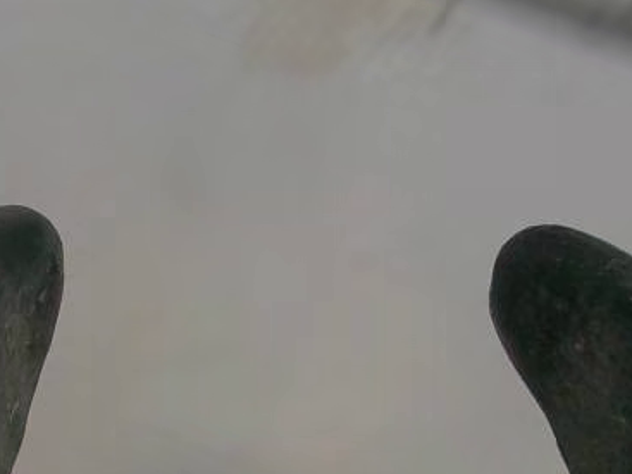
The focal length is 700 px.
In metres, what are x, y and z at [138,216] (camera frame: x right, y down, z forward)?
(-0.073, -0.008, 0.282)

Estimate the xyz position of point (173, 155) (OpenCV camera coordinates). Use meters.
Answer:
(-0.056, -0.032, 0.269)

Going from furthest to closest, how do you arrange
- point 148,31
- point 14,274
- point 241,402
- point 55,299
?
point 241,402 > point 148,31 > point 55,299 > point 14,274

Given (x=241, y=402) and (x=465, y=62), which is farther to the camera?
(x=241, y=402)

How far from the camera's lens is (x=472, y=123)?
277 mm

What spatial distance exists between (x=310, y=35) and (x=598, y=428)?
0.632 ft

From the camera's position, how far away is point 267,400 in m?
0.348

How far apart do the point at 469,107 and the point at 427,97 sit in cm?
1.7

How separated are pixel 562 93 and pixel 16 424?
243 millimetres

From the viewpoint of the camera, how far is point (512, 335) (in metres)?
0.103

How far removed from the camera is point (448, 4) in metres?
0.248

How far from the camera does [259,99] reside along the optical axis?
260 mm

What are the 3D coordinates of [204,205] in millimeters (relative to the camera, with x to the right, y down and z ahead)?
(-46, -13, 284)

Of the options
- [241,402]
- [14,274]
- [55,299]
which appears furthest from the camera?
[241,402]

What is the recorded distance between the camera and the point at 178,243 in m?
0.292

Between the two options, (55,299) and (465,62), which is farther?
(465,62)

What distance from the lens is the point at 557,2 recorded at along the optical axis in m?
0.252

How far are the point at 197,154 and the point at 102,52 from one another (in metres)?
0.053

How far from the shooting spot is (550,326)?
93mm

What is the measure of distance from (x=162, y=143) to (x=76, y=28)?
0.178 feet

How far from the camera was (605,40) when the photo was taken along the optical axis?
0.262 meters

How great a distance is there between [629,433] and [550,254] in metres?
0.026
